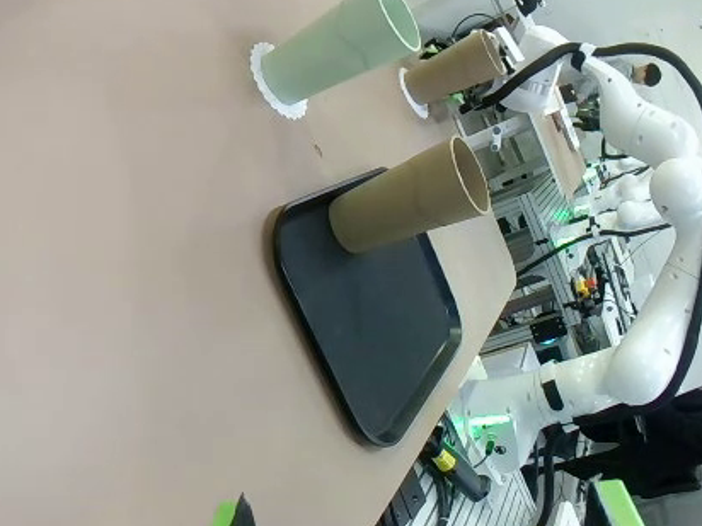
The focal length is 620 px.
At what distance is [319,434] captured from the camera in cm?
53.5

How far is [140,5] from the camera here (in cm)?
51.0

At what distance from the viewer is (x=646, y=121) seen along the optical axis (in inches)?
43.28

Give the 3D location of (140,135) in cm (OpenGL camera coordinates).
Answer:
(-16.9, 10.2, -46.8)

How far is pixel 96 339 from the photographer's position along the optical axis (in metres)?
0.377

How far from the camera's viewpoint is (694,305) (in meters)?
0.936

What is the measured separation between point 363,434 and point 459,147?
30.8 cm

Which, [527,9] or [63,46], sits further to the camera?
[527,9]

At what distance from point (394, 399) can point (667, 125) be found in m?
0.829

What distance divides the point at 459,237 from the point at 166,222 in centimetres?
63.0

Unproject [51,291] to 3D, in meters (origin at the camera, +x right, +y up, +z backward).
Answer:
(-0.189, -0.017, -0.359)

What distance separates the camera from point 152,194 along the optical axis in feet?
1.515

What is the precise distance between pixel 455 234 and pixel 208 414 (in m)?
0.637

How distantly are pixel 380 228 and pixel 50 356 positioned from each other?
377 millimetres

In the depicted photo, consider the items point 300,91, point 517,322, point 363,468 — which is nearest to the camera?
point 363,468

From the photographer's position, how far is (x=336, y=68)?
2.057 feet

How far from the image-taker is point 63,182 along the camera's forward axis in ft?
1.282

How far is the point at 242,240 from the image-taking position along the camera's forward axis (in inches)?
21.20

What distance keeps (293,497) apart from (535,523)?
3.323ft

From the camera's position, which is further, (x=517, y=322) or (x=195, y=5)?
(x=517, y=322)

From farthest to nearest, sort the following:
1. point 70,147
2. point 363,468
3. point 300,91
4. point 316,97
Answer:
point 316,97 > point 300,91 > point 363,468 > point 70,147

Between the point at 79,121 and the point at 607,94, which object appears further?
the point at 607,94

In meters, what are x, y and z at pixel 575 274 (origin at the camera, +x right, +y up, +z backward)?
(0.962, -0.049, -2.534)
